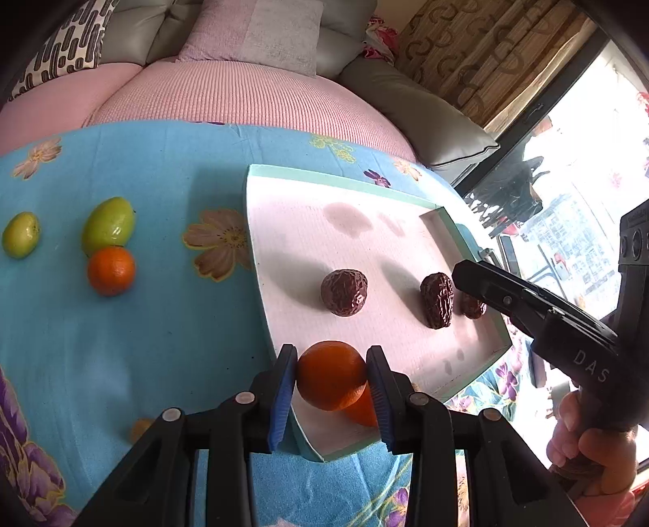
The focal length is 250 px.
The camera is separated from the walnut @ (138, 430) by 8.5 cm.
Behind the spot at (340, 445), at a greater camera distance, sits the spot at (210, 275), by 2.5 cm.
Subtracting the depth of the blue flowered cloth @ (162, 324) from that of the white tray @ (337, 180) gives 11.2 cm.
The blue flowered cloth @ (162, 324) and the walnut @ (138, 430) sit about 6.9 cm from each other.
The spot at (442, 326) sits 22.4 cm from the camera.
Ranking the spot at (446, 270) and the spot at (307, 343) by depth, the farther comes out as the spot at (446, 270).
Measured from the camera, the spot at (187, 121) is 23.0 cm away.
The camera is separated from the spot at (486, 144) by 54.5 cm.
